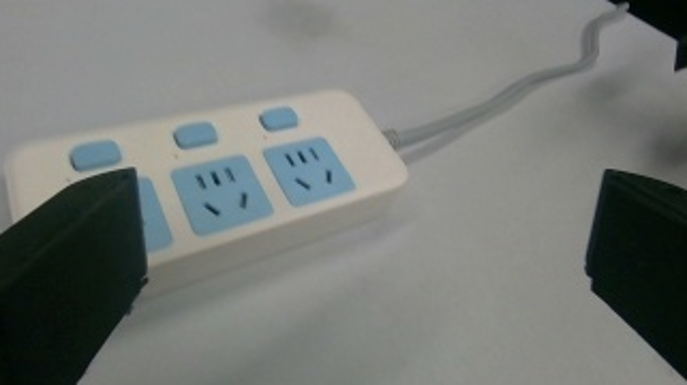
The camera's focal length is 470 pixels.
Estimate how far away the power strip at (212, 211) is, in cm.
21.6
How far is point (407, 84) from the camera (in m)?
0.324
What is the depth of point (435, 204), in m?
0.256
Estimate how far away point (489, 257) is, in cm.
24.1
